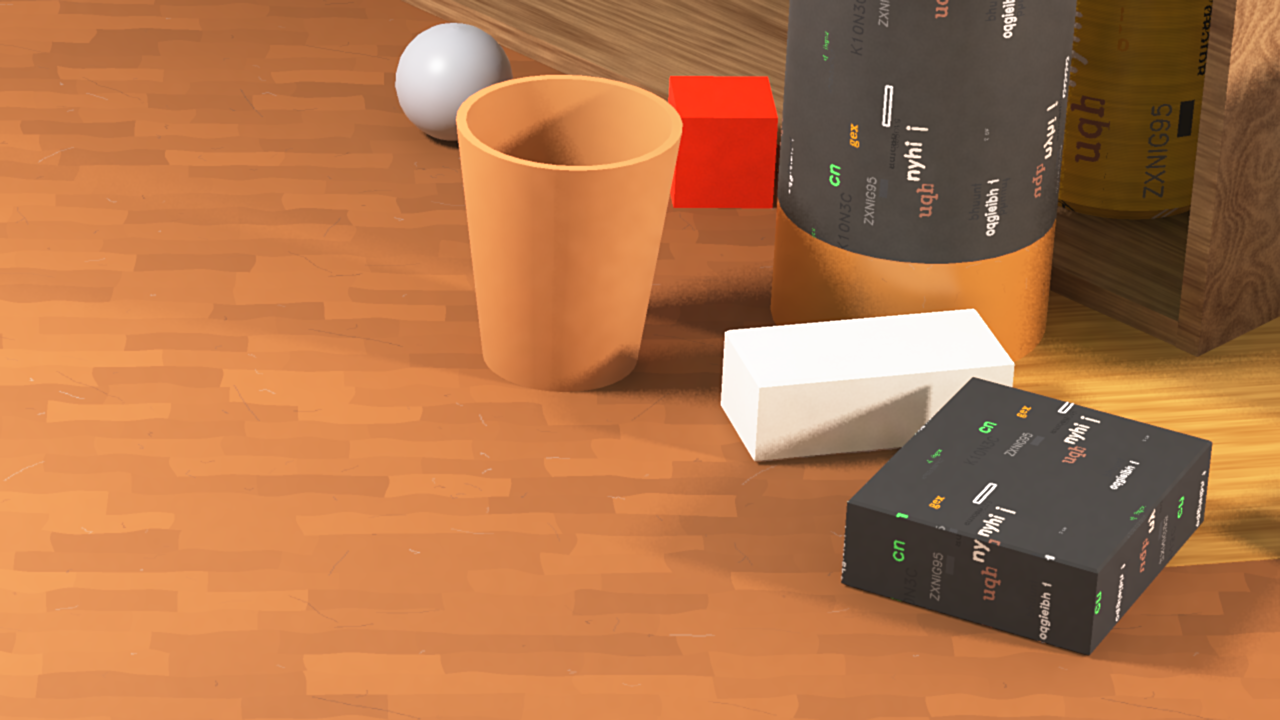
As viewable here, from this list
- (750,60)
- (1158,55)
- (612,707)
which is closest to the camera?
(612,707)

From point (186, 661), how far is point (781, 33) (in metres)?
0.460

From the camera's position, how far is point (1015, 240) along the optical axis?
4.790ft

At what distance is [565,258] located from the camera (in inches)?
56.11

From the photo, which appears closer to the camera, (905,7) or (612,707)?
(612,707)

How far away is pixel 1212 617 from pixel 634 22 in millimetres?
419

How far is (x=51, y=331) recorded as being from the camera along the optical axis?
147.4 centimetres

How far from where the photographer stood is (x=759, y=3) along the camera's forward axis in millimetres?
1703

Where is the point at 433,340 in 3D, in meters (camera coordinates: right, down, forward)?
(-0.065, -0.006, 1.480)

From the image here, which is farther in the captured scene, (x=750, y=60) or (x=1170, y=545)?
(x=750, y=60)

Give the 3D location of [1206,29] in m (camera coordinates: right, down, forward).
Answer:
(0.183, -0.107, 1.526)

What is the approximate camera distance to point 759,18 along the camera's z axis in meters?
1.691

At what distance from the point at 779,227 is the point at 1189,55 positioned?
15.1 centimetres

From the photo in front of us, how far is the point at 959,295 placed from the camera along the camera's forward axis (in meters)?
1.459

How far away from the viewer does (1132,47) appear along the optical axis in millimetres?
1523

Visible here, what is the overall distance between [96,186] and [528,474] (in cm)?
23.6

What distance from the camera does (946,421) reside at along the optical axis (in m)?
1.387
